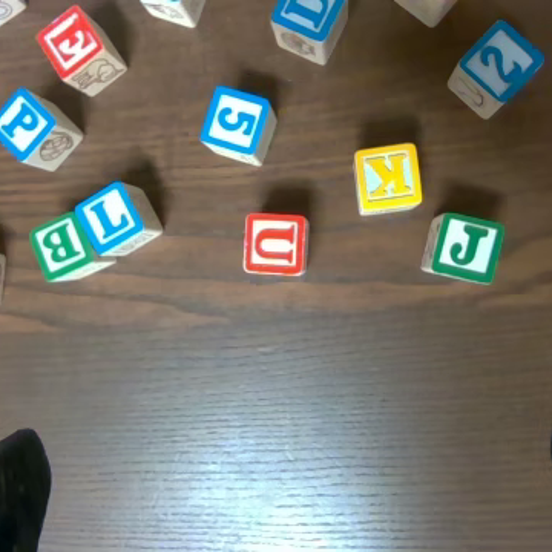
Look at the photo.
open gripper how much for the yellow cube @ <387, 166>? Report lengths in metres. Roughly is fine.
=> About 0.03m.
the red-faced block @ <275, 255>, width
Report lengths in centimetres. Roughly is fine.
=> About 3cm.
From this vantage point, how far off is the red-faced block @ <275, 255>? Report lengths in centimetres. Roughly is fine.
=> About 25cm.
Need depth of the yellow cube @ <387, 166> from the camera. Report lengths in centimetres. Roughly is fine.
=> About 24cm.
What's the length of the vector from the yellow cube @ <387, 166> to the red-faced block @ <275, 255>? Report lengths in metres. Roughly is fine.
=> About 0.07m.
